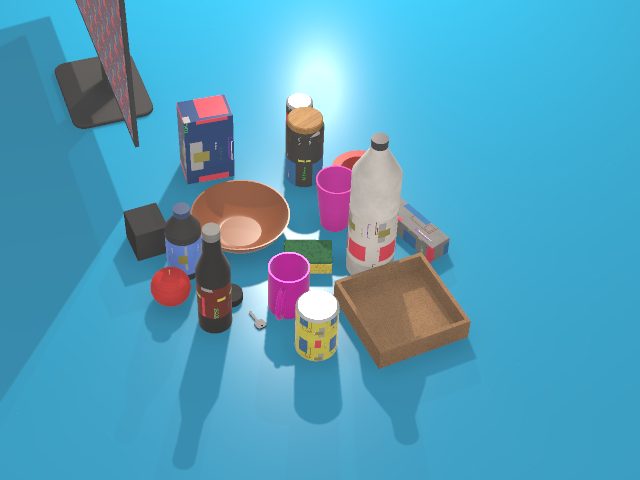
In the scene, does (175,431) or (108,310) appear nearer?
(175,431)

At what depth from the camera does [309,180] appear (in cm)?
239.9

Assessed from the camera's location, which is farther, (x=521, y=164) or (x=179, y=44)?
(x=179, y=44)

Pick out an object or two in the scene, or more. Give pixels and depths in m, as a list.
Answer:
- tray (401, 310): 2.199 m
- box (145, 231): 2.227 m

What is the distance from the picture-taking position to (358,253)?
2.205 metres

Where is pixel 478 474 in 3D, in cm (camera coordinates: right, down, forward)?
(25.4, 37.6, 196.6)

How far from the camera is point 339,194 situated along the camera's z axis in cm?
224.9

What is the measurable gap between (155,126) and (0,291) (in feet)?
1.699

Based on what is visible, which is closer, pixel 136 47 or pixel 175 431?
pixel 175 431

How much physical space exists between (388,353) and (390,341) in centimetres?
6.2

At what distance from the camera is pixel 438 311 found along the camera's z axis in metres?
2.200

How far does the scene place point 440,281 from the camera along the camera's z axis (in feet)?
7.202

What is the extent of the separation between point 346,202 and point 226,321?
12.90 inches

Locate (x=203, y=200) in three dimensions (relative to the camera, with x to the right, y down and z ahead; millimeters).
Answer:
(-221, -75, 2329)

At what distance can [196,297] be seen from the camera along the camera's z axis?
2.210m

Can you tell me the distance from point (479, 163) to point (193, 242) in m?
0.647

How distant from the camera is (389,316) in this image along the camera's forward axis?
86.15 inches

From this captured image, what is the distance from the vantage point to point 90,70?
2637 millimetres
